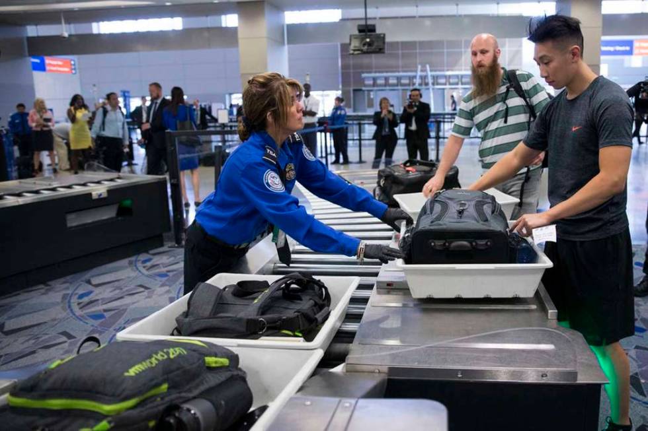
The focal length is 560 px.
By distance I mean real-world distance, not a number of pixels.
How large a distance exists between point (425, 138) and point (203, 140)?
5.86m

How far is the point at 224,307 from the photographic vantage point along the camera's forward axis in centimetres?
152

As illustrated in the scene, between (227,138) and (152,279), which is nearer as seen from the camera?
(152,279)

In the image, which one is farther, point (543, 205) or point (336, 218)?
point (543, 205)

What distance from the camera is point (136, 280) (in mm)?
4824

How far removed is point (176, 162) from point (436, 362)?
4959mm

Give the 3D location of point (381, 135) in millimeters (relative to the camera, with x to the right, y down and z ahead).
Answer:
(1209, -1691, 11844)

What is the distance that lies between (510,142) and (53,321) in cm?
324

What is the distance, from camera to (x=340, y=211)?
137 inches

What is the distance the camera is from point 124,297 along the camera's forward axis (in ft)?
14.4

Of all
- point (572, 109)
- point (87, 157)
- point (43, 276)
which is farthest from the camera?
point (87, 157)

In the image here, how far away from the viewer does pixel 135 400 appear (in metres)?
0.87

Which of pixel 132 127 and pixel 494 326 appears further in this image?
pixel 132 127

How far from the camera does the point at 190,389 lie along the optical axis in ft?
3.17

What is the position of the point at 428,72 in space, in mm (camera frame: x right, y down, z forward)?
(3916, -5361, 20938)

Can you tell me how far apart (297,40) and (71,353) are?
44.7 feet

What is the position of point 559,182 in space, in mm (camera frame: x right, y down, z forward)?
(798, -112, 1902)

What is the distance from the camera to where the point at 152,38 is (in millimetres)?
16375

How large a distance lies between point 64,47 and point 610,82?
18.1m

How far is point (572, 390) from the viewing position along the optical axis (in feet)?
3.94

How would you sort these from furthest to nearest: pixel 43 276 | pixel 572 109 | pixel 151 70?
pixel 151 70 > pixel 43 276 > pixel 572 109

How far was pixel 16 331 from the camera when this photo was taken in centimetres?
376

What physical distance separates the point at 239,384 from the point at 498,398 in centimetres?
58
